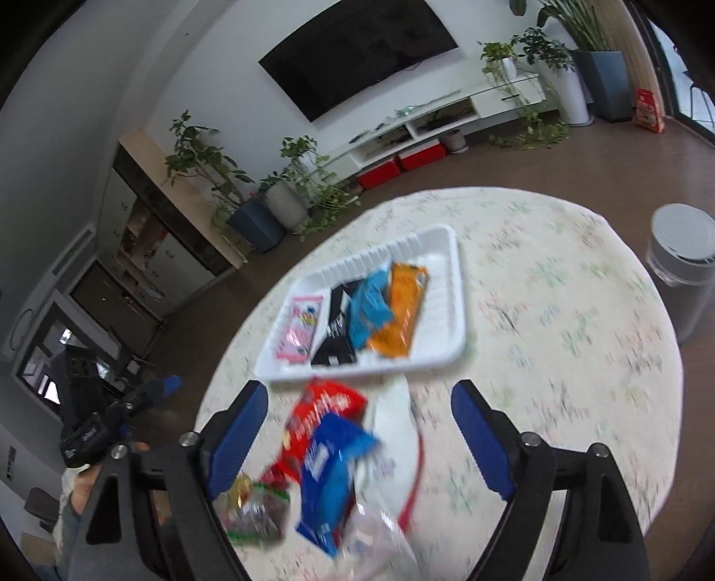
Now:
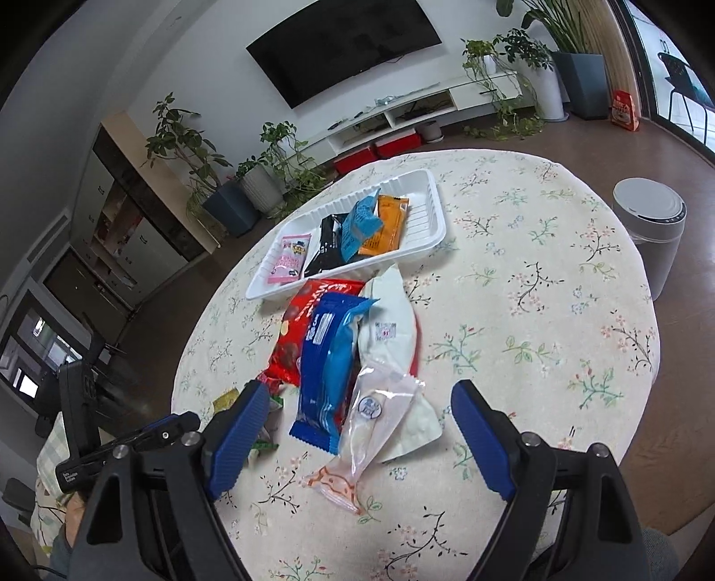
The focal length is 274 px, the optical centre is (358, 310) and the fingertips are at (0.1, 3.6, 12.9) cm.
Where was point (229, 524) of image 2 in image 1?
out of view
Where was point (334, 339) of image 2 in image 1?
[331, 475]
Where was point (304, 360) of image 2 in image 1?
[305, 480]
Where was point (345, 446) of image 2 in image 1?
[340, 563]
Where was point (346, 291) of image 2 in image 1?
[347, 412]
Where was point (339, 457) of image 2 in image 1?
[336, 571]
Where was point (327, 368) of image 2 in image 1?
[324, 498]
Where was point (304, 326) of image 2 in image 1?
[304, 448]
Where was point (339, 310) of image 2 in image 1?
[337, 440]
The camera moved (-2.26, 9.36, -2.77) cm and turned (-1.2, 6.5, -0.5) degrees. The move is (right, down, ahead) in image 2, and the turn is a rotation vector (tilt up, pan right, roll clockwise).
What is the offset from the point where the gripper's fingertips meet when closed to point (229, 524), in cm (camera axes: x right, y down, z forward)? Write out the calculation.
Same point in image 1: out of view, so can't triangulate
Depth by eye ≈ 17.0 cm
Right of the camera ≈ -11.6 cm
Down from the camera ≈ 19.3 cm
Offset = (right, down, depth) - fingertips = (-11.6, 19.3, 17.0) - (0.1, 3.6, 12.9) = (-11.7, 15.7, 4.1) cm
If I closed now, would that point be between the fingertips? no
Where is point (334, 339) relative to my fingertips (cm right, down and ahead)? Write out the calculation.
Same point in image 1: (331, 475)
Lens distortion: too large to triangulate
Depth by eye ≈ 19.2 cm
Right of the camera = (x - centre x) × depth / focal length = (334 - 358) × 19.2 / 274 = -1.7 cm
Down from the camera = (y - centre y) × depth / focal length = (339 - 310) × 19.2 / 274 = 2.0 cm
Offset = (right, down, depth) - fingertips = (-1.7, 2.0, 19.2) - (0.1, 3.6, 12.9) = (-1.8, -1.6, 6.3) cm
If I closed now, would that point be between the fingertips? no
